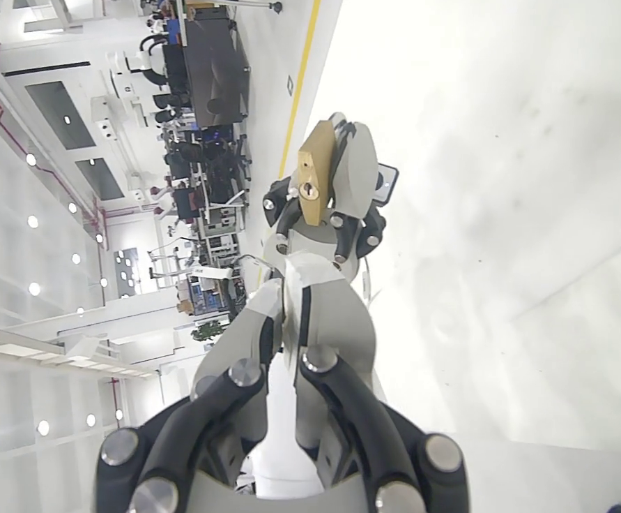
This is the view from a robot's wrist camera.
As the crow flies, the surface at column 615, row 437 to the padlock at column 316, row 178 is 31.1 centimetres.
Seen from the camera, the surface at column 429, row 125 lies at a depth of 38.5 centimetres.
The camera is separated from the padlock at column 316, row 178 by 17.5 centimetres.
The distance between the lens and the surface at column 542, row 419 is 32.9 centimetres.
Measured from the camera, the surface at column 615, row 437 is 26.8 centimetres away.
